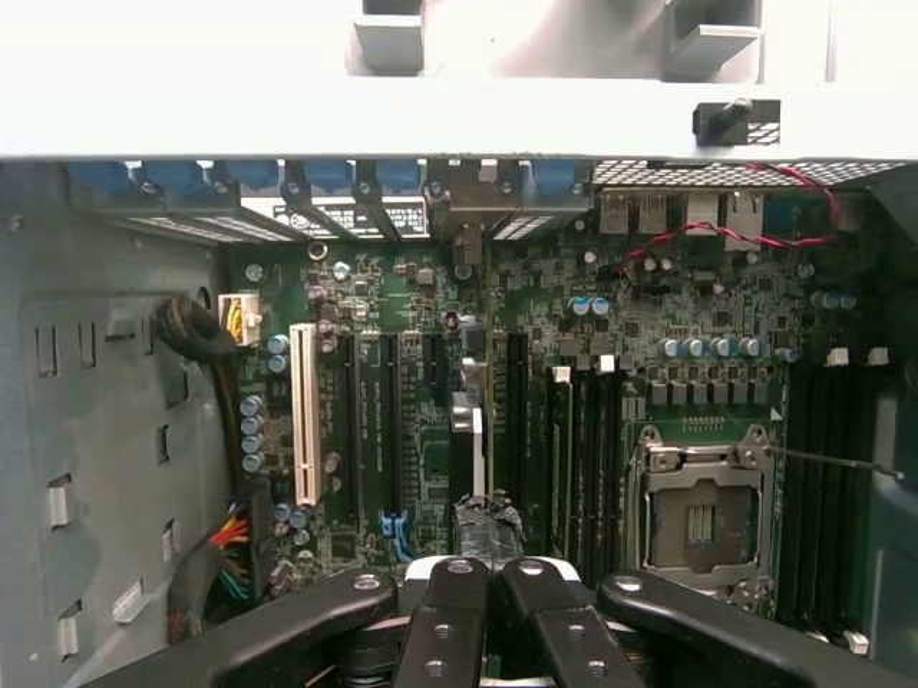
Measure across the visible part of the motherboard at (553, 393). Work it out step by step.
Actual size ≈ 27.4 cm
Edges: (240, 380), (788, 403)
Apparent size = sqrt((788 - 240)^2 + (403 - 380)^2) = 548 px
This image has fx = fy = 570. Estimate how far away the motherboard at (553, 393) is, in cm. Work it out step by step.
Distance from the camera = focal length * actual size / apparent size = 570 * 27.4 / 548 = 28.5 cm
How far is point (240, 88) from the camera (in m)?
0.118
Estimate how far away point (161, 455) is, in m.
0.215
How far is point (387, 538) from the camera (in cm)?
28.4
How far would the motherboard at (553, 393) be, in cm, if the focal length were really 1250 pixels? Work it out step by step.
Distance from the camera = focal length * actual size / apparent size = 1250 * 27.4 / 548 = 62.5 cm
